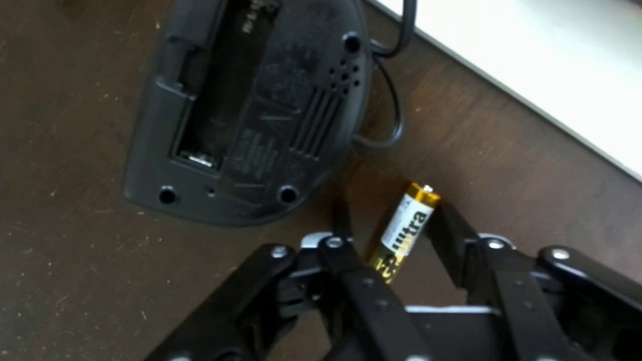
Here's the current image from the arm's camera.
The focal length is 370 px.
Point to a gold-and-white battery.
(403, 225)
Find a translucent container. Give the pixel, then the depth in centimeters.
I'd need a view that shows the translucent container, and this one doesn't.
